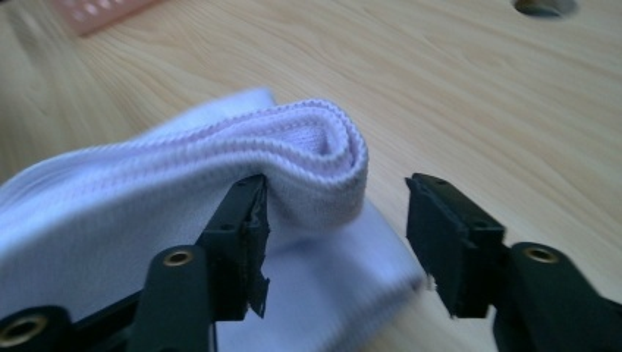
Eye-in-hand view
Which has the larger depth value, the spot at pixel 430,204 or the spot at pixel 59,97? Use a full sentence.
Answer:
Of the spot at pixel 430,204 and the spot at pixel 59,97, the more remote from the camera is the spot at pixel 59,97.
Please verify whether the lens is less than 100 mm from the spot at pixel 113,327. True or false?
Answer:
true
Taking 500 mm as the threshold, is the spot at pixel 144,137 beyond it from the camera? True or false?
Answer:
false
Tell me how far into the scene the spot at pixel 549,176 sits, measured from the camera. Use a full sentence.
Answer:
Along the camera's viewing axis, the spot at pixel 549,176 is 188 mm out.
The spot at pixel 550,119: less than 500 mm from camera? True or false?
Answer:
true
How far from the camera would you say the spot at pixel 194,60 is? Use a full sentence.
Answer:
From where the picture was taken, the spot at pixel 194,60 is about 303 mm away.
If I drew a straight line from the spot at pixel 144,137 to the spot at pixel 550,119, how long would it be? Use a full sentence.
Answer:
The estimated distance from the spot at pixel 550,119 to the spot at pixel 144,137 is 294 mm.
